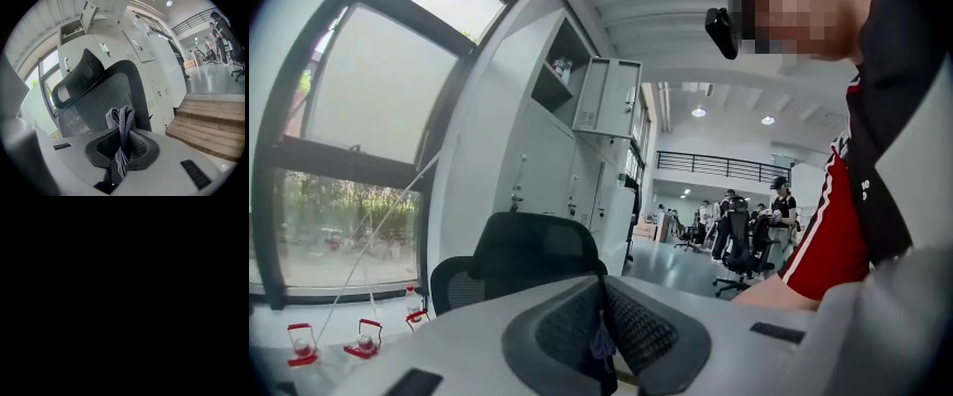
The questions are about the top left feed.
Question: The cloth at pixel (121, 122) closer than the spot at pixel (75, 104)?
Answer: Yes

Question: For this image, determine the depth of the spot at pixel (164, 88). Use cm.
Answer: 58.2 cm, roughly.

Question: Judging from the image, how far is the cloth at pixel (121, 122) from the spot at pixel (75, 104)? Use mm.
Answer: I'd say 282 mm.

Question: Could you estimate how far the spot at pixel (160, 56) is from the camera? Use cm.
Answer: Looks like 56.6 cm.

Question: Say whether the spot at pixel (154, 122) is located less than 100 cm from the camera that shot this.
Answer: Yes

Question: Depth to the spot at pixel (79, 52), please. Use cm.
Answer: I'd estimate 29.7 cm.

